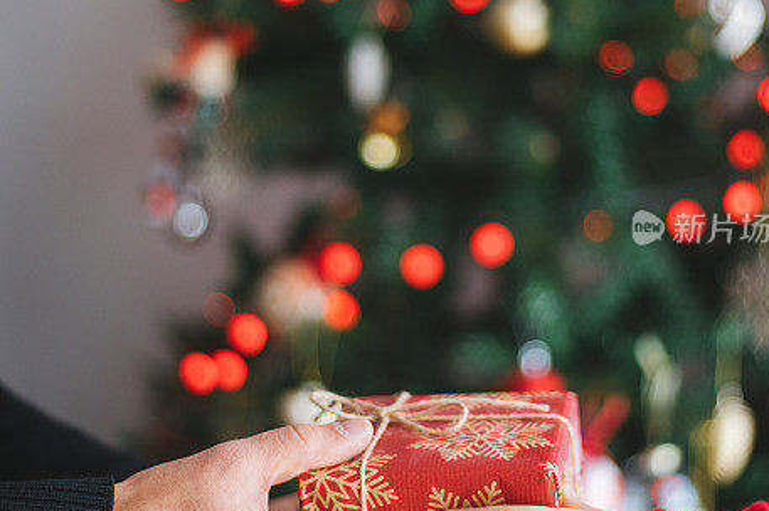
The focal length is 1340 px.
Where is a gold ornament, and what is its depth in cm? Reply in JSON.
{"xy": [727, 436], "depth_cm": 98.7}
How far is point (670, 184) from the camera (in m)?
1.029
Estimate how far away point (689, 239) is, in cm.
104.0
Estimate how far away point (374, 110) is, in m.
1.004
